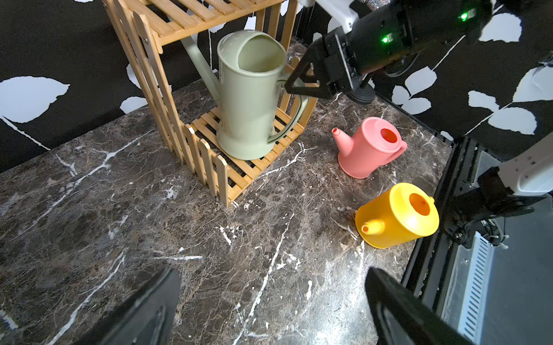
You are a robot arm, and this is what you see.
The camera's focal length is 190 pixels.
Question: In image pixel coordinates, with x growing rightward, does the top tier located at (206,18) have a smaller x value than the yellow can located at (396,218)?
Answer: yes

Question: Imagine arms parked at each side of the frame. Which arm, left or right, would need to stretch more to reach the yellow can located at (396,218)?
Answer: left

